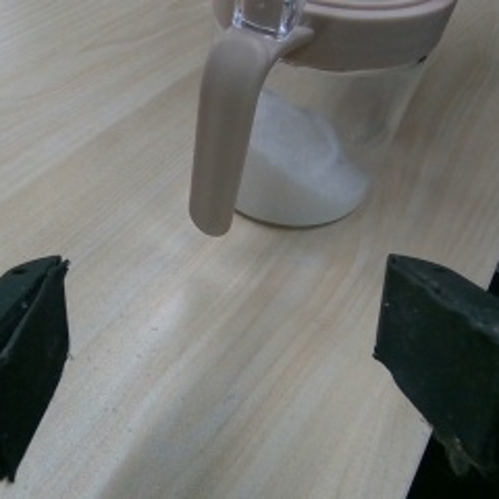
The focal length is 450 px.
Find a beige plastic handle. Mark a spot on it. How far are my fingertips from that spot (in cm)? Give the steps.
Where the fingertips would meet: pixel (227, 279), depth ≈ 11.4 cm
Beige plastic handle: pixel (246, 53), depth ≈ 12.5 cm
Ahead = object depth - fingertip depth = 12.5 - 11.4 = 1.1 cm
Right of the fingertips ≈ 0.6 cm
Down from the fingertips ≈ -6.2 cm
Distance = sqrt(ahead^2 + right^2 + down^2) = sqrt(1.1^2 + 0.6^2 + (-6.2)^2) = 6.3 cm
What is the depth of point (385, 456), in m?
0.144
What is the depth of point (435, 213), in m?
0.213
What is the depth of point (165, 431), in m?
0.146
